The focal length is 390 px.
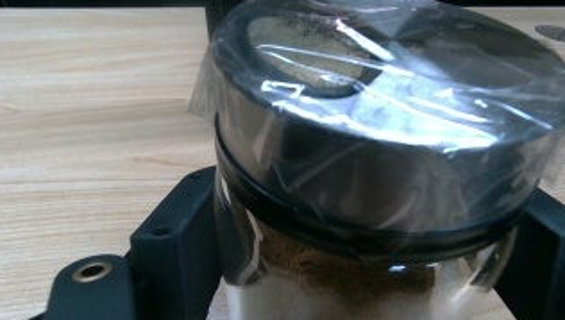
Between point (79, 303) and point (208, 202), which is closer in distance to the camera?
point (79, 303)

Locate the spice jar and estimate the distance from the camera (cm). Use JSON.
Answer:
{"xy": [378, 188], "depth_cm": 5.9}

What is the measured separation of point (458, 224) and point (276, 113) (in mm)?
35

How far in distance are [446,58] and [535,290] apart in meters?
0.051

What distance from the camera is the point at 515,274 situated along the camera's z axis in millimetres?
80

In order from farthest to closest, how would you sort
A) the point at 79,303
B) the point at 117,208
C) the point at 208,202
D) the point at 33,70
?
1. the point at 33,70
2. the point at 117,208
3. the point at 208,202
4. the point at 79,303

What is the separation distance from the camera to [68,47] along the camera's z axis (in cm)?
36.0

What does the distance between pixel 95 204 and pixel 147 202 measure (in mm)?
26

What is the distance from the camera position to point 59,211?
0.661 ft

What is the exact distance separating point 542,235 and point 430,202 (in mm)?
31

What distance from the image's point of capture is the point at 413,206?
6.0cm

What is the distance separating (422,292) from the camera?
68 mm

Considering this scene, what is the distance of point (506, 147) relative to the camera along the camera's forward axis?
0.189 ft

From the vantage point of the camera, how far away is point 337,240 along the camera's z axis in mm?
64

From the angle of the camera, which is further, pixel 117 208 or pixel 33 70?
pixel 33 70

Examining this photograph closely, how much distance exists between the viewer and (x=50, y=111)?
27.4cm

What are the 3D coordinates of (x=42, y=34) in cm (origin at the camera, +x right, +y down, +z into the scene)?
(-22.2, -11.6, 37.8)

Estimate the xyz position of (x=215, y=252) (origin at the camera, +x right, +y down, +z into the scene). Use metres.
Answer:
(-0.015, 0.021, 0.090)
